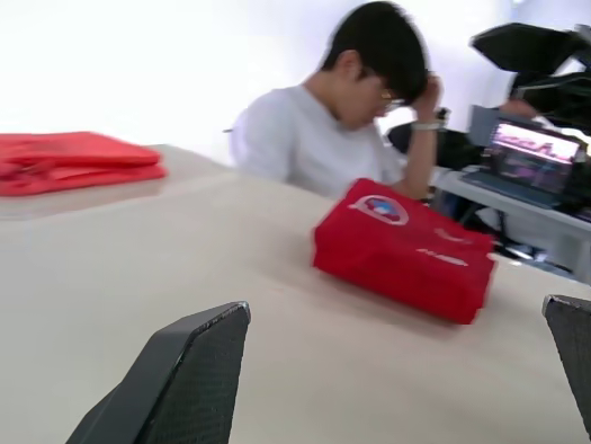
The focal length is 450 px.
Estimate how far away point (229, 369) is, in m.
0.091
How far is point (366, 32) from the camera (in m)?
0.899
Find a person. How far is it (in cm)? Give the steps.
Location: (332, 125)
Edge pixels: (269, 92), (435, 107)
Span in the image = √((435 - 269)² + (107 - 92)²) = 167 px
Physical span ≈ 37.0 cm
Depth = focal length × physical span / span in the image = 450 × 37.0 / 167 = 99.7 cm
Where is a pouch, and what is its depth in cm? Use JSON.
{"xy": [403, 247], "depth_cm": 41.8}
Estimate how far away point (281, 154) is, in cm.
86.4
